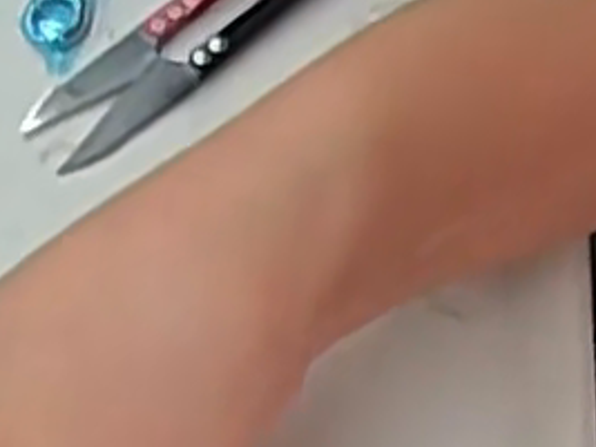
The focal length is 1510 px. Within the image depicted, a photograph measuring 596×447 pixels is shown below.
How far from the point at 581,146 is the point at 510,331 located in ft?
0.15

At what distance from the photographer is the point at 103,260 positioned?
235mm

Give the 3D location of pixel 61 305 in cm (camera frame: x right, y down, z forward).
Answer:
(-3.6, 1.2, 22.7)

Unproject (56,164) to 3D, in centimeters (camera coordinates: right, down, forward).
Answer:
(-5.4, -1.3, 33.8)

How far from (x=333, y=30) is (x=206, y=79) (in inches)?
1.42

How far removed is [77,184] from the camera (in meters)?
0.34

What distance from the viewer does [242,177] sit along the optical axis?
0.24m

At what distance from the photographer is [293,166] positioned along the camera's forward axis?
9.69 inches

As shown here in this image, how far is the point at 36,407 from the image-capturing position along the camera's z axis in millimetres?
217

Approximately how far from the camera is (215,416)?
22.3cm

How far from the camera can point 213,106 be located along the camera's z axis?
1.130 ft

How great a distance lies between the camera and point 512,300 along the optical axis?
320mm

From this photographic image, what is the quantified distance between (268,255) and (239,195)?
1.2cm

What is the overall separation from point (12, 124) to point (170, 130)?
1.42 inches

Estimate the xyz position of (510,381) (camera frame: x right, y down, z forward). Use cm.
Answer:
(4.4, 3.2, 31.3)

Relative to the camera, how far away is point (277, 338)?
0.753 feet

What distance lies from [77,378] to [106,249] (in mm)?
26
